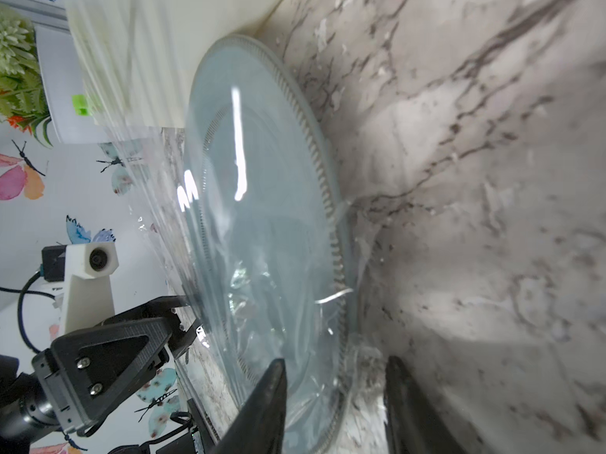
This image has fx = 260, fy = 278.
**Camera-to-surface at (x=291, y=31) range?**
Approximately 118 mm

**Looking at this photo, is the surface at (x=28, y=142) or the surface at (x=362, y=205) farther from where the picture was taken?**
The surface at (x=28, y=142)

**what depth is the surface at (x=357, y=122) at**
Approximately 95 mm

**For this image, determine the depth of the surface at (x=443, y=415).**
Approximately 80 mm

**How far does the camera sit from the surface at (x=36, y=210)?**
Approximately 598 mm

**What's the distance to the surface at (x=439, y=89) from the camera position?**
Approximately 69 mm

